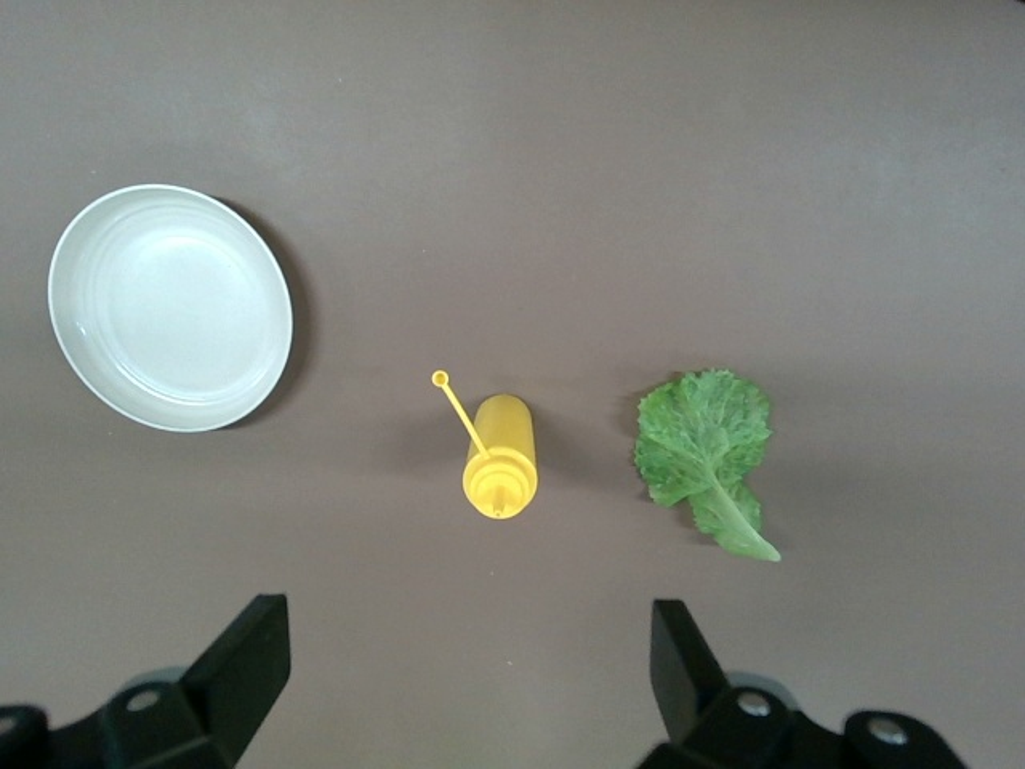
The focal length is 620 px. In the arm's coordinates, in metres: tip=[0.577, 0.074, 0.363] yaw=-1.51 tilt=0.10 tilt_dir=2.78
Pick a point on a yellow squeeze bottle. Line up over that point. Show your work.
Yellow squeeze bottle: pixel (500, 476)
Going straight down, the gripper lands at: (517, 367)
Offset right in the picture ≈ -0.007 m
Offset up in the picture ≈ -0.042 m
Picture right, in the arm's axes = (cos(yaw), sin(yaw)) = (cos(-1.51), sin(-1.51)) = (0.061, -0.998)
Picture up, in the arm's axes = (-sin(yaw), cos(yaw)) = (0.998, 0.061)
Move = offset right × picture right + offset up × picture up = -0.007 × (0.061, -0.998) + (-0.042) × (0.998, 0.061) = (-0.042, 0.004) m
Goal = tip + move = (0.577, 0.074) + (-0.042, 0.004) = (0.535, 0.078) m
Length of the move = √((-0.042)² + 0.004²) = 0.042 m
Already lined up (within 0.02 m)? 0.042 ≥ 0.02, so no
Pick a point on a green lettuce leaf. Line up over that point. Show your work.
Green lettuce leaf: pixel (702, 423)
Going straight down, the gripper lands at: (517, 367)
Offset right in the picture ≈ 0.152 m
Offset up in the picture ≈ -0.044 m
Picture right, in the arm's axes = (cos(yaw), sin(yaw)) = (cos(-1.51), sin(-1.51)) = (0.061, -0.998)
Picture up, in the arm's axes = (-sin(yaw), cos(yaw)) = (0.998, 0.061)
Move = offset right × picture right + offset up × picture up = 0.152 × (0.061, -0.998) + (-0.044) × (0.998, 0.061) = (-0.035, -0.154) m
Goal = tip + move = (0.577, 0.074) + (-0.035, -0.154) = (0.542, -0.080) m
Length of the move = √((-0.035)² + (-0.154)²) = 0.158 m
Already lined up (within 0.02 m)? 0.158 ≥ 0.02, so no
